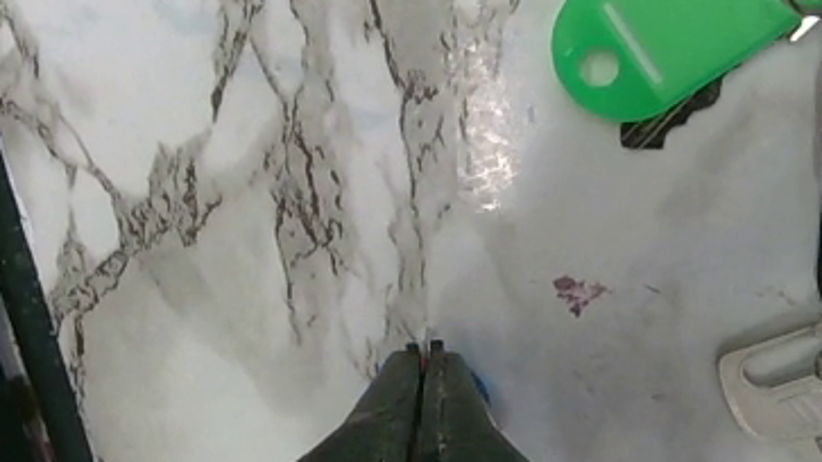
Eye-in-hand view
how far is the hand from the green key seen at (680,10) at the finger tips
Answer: 7.0 centimeters
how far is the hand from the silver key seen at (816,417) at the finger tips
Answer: 6.4 centimeters
